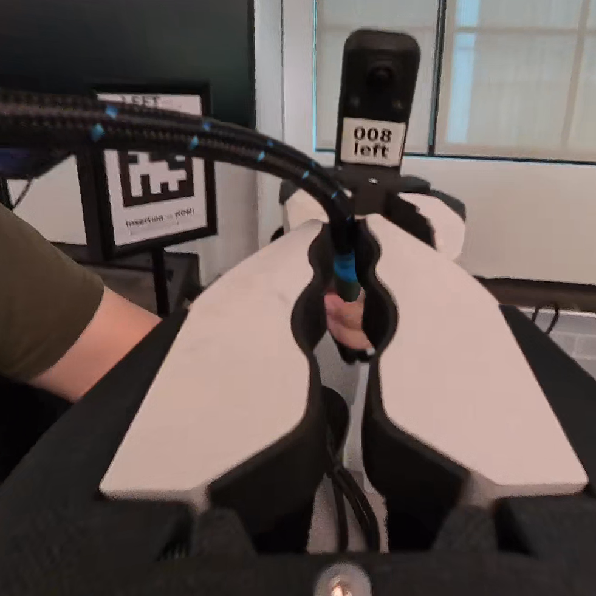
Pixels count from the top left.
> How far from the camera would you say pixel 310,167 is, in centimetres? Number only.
10.3
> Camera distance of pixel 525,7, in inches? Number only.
94.5
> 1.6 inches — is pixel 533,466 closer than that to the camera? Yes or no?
no
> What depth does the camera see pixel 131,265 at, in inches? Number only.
75.3
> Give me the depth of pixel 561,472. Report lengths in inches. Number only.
2.5
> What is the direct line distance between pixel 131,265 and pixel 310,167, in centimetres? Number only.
191.2
